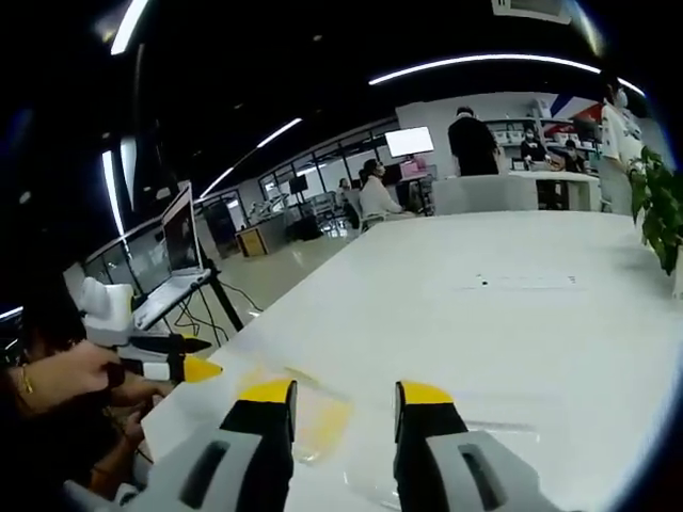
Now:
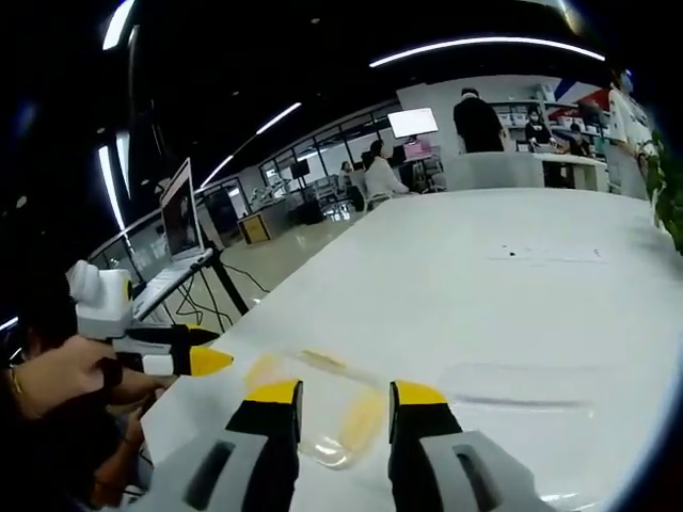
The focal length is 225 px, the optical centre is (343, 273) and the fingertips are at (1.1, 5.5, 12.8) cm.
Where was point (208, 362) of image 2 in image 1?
[199, 370]
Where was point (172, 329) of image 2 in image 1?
[169, 337]
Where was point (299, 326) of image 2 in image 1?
[287, 345]
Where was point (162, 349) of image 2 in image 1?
[161, 357]
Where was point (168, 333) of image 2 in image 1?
[165, 341]
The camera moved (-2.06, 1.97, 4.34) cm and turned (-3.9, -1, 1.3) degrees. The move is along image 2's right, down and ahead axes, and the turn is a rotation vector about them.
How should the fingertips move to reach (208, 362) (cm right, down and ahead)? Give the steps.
Same point in image 1: (199, 370)
Lens distortion: too large to triangulate
Depth by eye ≈ 17.9 cm
Right of the camera ≈ -13.2 cm
Down from the camera ≈ 8.6 cm
Offset = (right, down, depth) − fingertips = (-13.2, 8.6, 17.9) − (1.1, 5.5, 12.8) = (-14.3, 3.1, 5.1) cm
Would the fingertips close on that exact spot? no
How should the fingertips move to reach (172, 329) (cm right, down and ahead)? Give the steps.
Same point in image 1: (169, 337)
Lens distortion: too large to triangulate
Depth by eye ≈ 21.7 cm
Right of the camera ≈ -21.5 cm
Down from the camera ≈ 7.0 cm
Offset = (right, down, depth) − fingertips = (-21.5, 7.0, 21.7) − (1.1, 5.5, 12.8) = (-22.6, 1.5, 8.9) cm
Would the fingertips close on that exact spot? no
